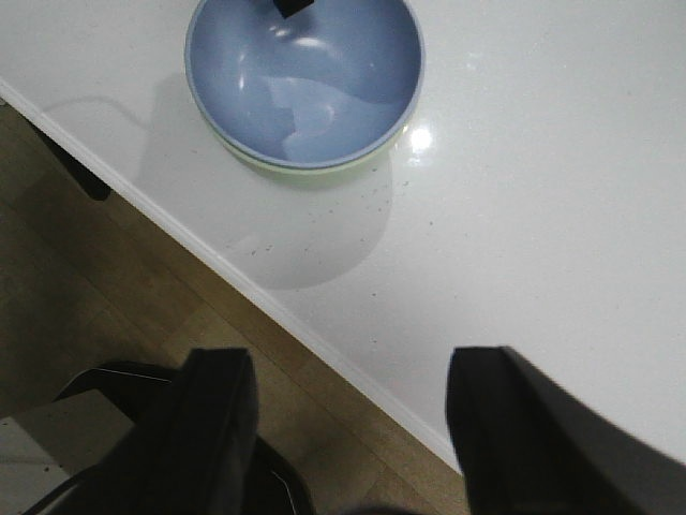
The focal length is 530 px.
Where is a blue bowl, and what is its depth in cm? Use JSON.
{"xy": [306, 91], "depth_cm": 37.0}
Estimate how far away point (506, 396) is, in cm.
9.5
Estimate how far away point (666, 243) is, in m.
0.341
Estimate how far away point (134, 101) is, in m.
0.375
